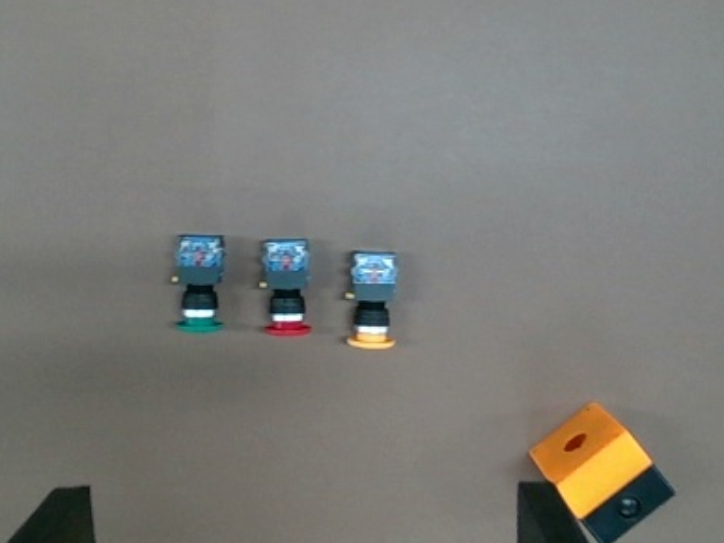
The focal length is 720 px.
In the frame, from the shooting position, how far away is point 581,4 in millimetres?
582

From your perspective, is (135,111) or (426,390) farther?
(426,390)

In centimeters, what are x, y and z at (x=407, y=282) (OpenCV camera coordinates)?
(3.8, 0.9, 61.1)

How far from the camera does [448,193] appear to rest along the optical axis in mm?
602

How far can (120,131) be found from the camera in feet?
1.92

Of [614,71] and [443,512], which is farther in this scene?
[443,512]

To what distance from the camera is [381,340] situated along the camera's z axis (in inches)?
23.13

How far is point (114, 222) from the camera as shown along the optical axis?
59.4 cm

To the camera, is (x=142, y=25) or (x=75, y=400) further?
(x=75, y=400)

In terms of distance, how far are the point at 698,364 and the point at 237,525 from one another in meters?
0.42

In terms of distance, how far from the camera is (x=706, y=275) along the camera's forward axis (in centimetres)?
61.7

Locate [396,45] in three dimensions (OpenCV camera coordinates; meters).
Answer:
(0.028, -0.185, 0.582)

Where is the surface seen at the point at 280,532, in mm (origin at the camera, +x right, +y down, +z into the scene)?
(-71, 226, 637)

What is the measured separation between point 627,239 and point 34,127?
1.648 feet

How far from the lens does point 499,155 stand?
1.963 ft

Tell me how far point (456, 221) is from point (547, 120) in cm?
11.3

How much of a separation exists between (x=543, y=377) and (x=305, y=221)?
24.4 centimetres

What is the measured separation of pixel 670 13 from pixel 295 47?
310mm

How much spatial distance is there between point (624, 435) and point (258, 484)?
0.995 ft

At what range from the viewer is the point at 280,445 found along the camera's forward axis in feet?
2.05

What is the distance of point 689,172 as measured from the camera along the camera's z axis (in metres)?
0.60
